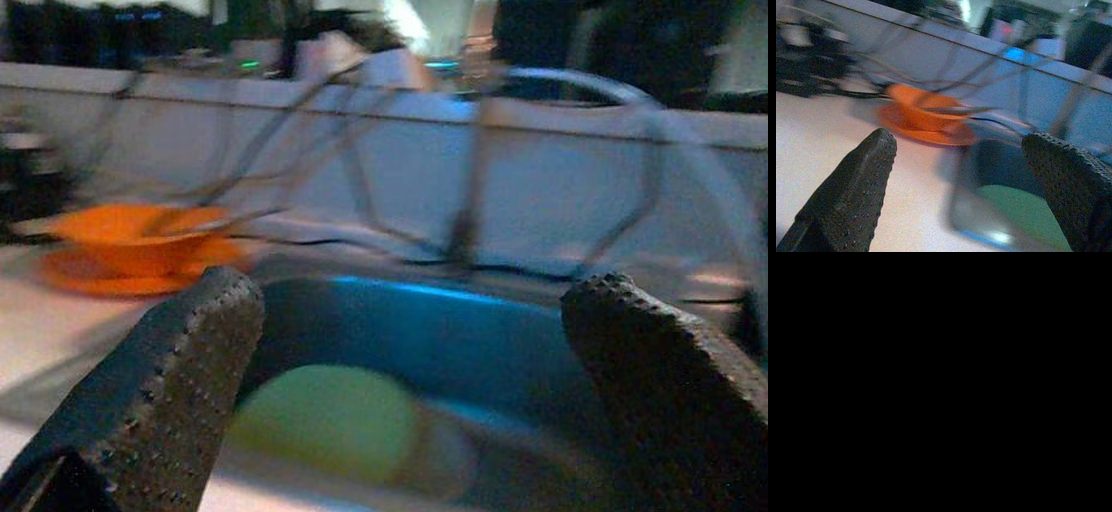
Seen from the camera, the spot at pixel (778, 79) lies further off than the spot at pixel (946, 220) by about 17.4 cm.
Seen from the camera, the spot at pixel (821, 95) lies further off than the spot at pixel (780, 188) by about 25.4 cm.
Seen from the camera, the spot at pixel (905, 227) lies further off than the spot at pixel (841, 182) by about 15.1 cm.
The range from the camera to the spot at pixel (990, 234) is 23.6 cm.
